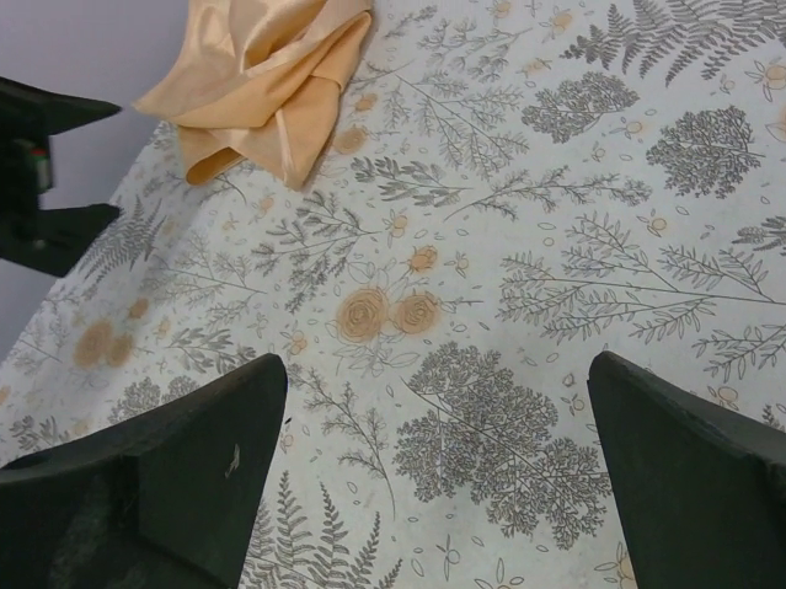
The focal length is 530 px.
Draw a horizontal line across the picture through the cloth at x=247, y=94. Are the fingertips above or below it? In the picture, the fingertips are below the cloth at x=247, y=94.
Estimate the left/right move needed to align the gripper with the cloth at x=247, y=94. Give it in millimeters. Best guess: 162 mm left.
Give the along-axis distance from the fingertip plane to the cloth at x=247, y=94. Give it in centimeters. 34.1 cm more.
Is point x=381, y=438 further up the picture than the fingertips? No.
